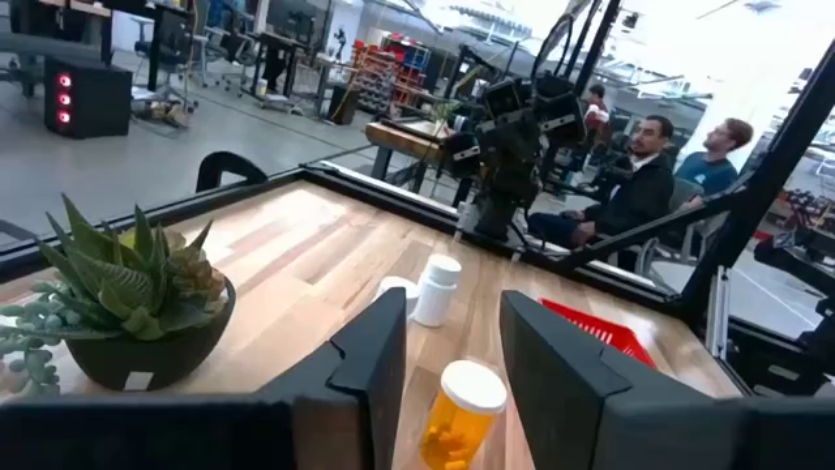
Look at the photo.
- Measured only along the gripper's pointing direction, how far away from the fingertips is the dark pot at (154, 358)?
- Approximately 0.112 m.
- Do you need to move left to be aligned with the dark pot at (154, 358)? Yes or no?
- yes
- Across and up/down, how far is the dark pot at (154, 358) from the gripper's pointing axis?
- 0.168 m left, 0.096 m down.
